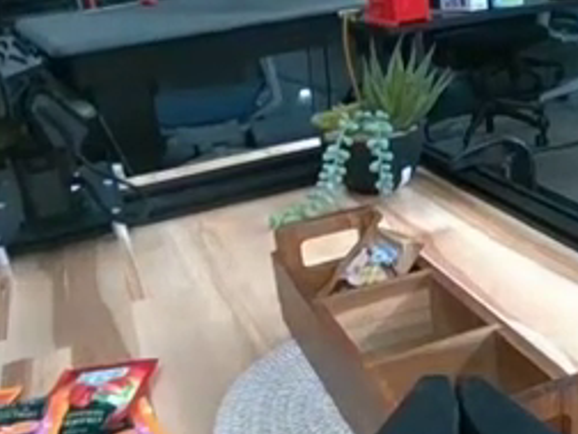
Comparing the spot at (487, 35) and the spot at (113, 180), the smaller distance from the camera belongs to the spot at (113, 180).
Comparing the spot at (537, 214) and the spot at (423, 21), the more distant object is the spot at (423, 21).
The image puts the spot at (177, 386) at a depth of 45.5 centimetres.
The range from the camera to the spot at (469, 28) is 268.9 centimetres.
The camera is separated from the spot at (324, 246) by 49.9 centimetres.
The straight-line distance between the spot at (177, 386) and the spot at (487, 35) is 278.4 centimetres.
